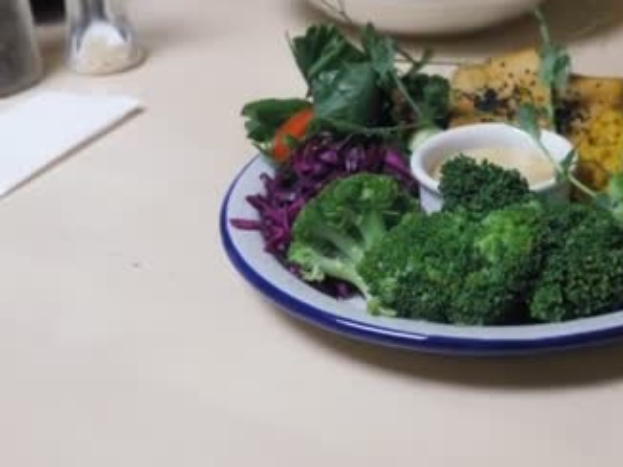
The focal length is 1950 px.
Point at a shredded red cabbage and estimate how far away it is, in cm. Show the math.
Position in the image: (316, 178)
Edges: (232, 224), (388, 146)
Apparent size = √((388 − 232)² + (224 − 146)²) = 174 px
Actual size ≈ 8.4 cm
Distance = focal length × actual size / apparent size = 1950 × 8.4 / 174 = 94.1 cm
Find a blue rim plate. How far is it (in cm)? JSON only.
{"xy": [516, 337], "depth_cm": 80.8}
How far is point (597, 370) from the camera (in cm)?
83.2
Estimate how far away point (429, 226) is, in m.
0.851
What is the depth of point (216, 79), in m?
1.111
